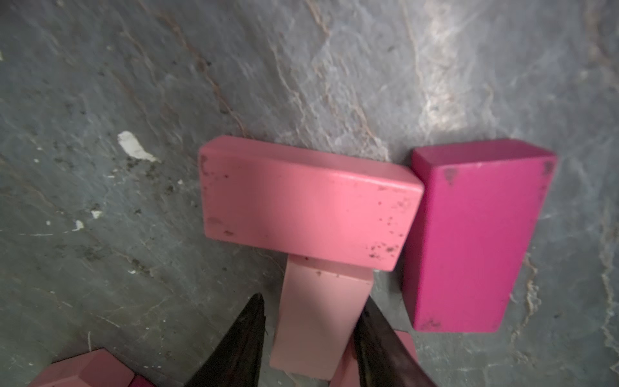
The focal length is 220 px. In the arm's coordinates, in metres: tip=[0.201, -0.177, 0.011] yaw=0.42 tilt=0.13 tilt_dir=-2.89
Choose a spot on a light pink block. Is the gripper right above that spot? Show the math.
Light pink block: pixel (319, 318)
Where the gripper would land: (309, 307)
Offset right in the image ≈ 0.006 m
Offset up in the image ≈ 0.015 m, ignoring height (the point only appears below the landing spot because of the viewpoint)
Image right, in the arm's axes = (cos(yaw), sin(yaw)) = (cos(0.42), sin(0.42)) = (0.913, 0.408)
Image up, in the arm's axes = (-sin(yaw), cos(yaw)) = (-0.408, 0.913)
Move = offset right · image right + offset up · image up = 0.006 · (0.913, 0.408) + 0.015 · (-0.408, 0.913) = (-0.001, 0.016) m
Target = tip + move = (0.201, -0.177) + (-0.001, 0.016) = (0.200, -0.161) m
Length of the move = √((-0.001)² + 0.016²) = 0.016 m
Lined up (within 0.02 m)? 0.016 < 0.02, so yes
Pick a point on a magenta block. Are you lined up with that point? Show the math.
Magenta block: pixel (469, 234)
Where the gripper would land: (309, 307)
Offset right in the image ≈ 0.046 m
Offset up in the image ≈ 0.049 m
Image right, in the arm's axes = (cos(yaw), sin(yaw)) = (cos(0.42), sin(0.42)) = (0.913, 0.408)
Image up, in the arm's axes = (-sin(yaw), cos(yaw)) = (-0.408, 0.913)
Move = offset right · image right + offset up · image up = 0.046 · (0.913, 0.408) + 0.049 · (-0.408, 0.913) = (0.022, 0.064) m
Target = tip + move = (0.201, -0.177) + (0.022, 0.064) = (0.223, -0.113) m
Length of the move = √(0.022² + 0.064²) = 0.068 m
Lined up (within 0.02 m)? 0.068 ≥ 0.02, so no
